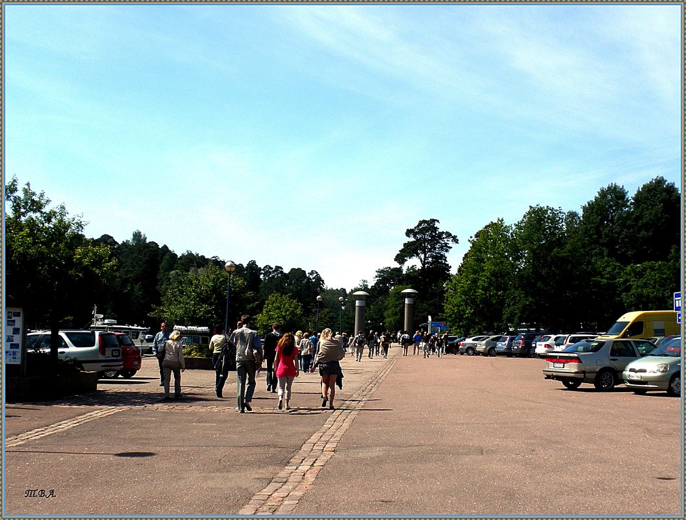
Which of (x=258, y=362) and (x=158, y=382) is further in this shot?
(x=158, y=382)

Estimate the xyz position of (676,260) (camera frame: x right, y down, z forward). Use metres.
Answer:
(34.28, 0.00, 73.56)

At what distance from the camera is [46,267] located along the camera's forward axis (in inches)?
603

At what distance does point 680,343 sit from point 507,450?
44.6ft

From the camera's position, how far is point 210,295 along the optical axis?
70.5 metres

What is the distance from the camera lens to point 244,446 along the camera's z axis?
31.7ft

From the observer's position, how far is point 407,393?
62.3ft

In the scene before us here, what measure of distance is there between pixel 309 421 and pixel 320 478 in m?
5.14

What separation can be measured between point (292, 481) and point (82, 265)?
1054 centimetres

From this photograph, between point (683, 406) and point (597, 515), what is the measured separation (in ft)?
11.9

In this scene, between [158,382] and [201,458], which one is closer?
[201,458]

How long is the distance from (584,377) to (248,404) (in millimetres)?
10322

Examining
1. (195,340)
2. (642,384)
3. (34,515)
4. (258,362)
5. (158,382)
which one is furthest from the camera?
(195,340)

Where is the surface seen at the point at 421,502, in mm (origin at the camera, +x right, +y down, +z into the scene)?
(708, 2173, 6418)

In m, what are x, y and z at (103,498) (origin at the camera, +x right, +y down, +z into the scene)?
(-2.21, 2.20, 6.59)

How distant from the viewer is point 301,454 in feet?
30.0

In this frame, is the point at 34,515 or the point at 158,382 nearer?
the point at 34,515

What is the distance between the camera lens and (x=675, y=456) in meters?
8.95

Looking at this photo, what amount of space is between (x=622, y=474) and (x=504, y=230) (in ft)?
215

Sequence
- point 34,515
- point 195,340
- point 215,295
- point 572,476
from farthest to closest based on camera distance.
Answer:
point 215,295 > point 195,340 > point 572,476 > point 34,515

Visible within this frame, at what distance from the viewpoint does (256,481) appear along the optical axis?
7.43 metres

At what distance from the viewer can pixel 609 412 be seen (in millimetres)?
14266

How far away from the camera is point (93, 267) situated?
54.0ft
